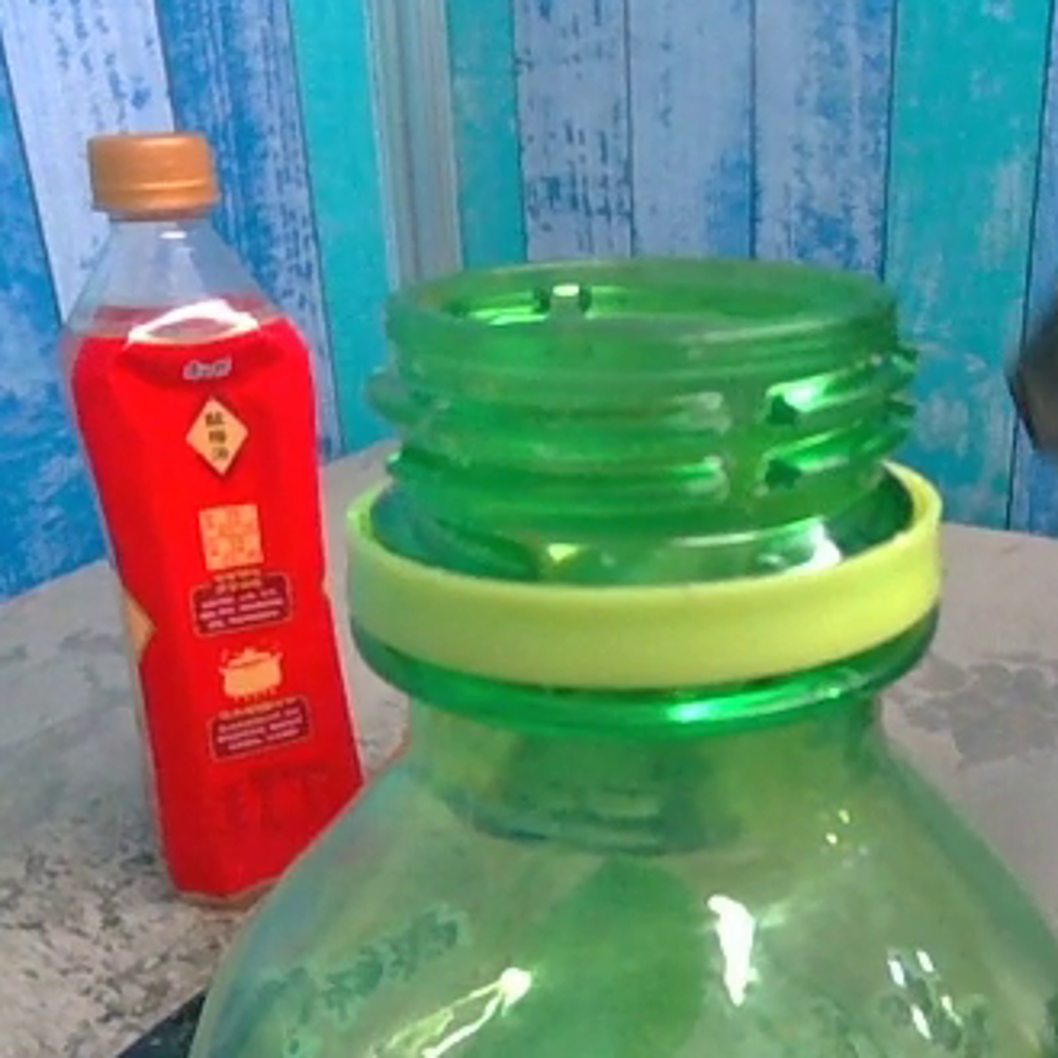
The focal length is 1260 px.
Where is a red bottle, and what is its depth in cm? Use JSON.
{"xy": [188, 381], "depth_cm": 32.2}
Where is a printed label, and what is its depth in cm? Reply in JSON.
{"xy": [262, 599], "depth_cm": 35.1}
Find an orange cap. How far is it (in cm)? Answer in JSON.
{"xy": [146, 175], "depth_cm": 31.1}
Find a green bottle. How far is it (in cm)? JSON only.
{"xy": [647, 1049], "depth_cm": 6.0}
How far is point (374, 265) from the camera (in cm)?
82.3
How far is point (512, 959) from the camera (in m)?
0.063
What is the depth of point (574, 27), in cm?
74.9
